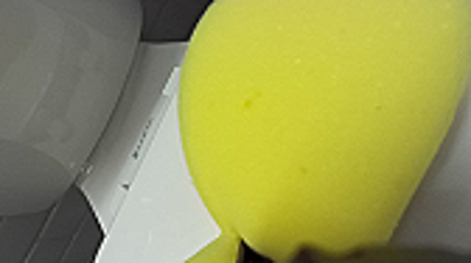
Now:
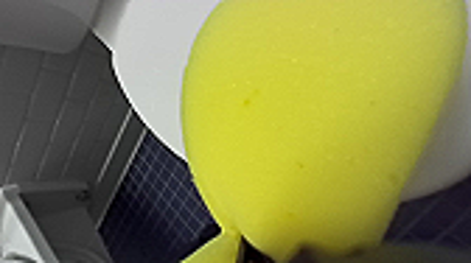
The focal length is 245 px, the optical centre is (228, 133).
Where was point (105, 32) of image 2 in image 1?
[93, 188]
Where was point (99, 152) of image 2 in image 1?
out of view
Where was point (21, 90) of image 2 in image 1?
out of view
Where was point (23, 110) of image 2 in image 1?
out of view
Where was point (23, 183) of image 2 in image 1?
out of view
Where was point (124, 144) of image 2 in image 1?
out of view
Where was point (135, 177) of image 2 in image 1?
out of view
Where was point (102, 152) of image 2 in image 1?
out of view
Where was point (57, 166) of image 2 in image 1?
out of view
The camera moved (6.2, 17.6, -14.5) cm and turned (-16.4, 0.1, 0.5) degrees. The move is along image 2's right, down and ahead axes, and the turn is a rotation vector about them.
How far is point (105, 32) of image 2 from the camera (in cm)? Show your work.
Match in image 1: (93, 188)
Lens distortion: small
Corrected for the turn = (93, 188) rotated by (16.4, -0.1, -0.5) degrees = (96, 118)
Disparity in y = 118 - 32 = 86 px
Pixels from centre = 118 - 133 = -15 px
Depth = (focal length * move down - pixels from centre * move ahead) / disparity = (245 * 17.6 - (-15) * (-14.5)) / 86 = (4312 - 217.5) / 86 = 4094.5 / 86 = 47.6 cm
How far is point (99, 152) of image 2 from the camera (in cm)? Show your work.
Match in image 1: out of view, so can't triangulate
Depth: about 92.6 cm
